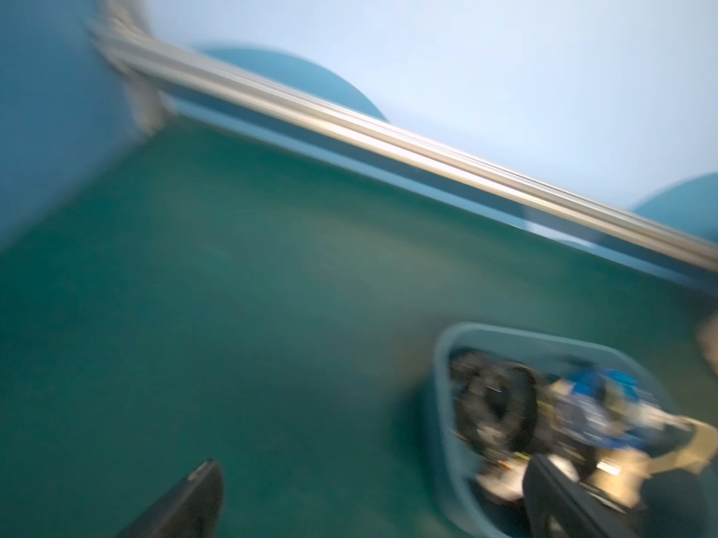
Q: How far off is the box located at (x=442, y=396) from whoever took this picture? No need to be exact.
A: 219 millimetres.
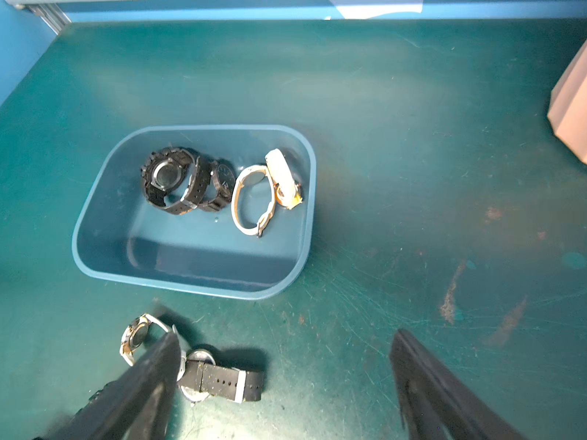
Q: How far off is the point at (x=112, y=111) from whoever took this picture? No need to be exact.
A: 398 millimetres.
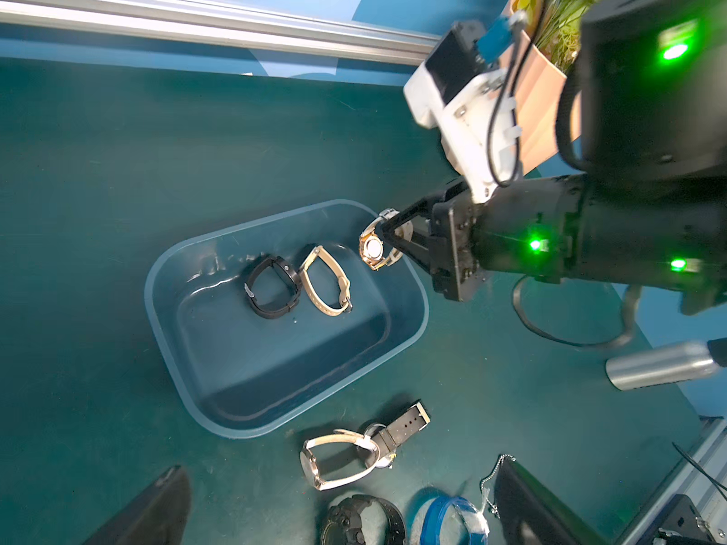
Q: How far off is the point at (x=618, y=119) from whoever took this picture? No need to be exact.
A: 128 millimetres.
